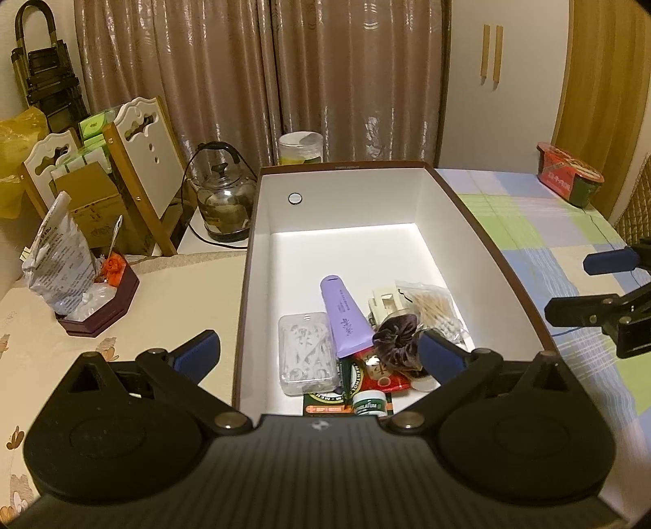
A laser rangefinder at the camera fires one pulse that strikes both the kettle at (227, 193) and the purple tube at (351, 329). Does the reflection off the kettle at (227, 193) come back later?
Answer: yes
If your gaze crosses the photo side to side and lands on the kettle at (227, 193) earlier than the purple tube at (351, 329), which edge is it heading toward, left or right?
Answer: right
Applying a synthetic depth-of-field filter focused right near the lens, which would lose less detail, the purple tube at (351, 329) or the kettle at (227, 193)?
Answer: the purple tube
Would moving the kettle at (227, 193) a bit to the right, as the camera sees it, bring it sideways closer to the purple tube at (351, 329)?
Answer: yes
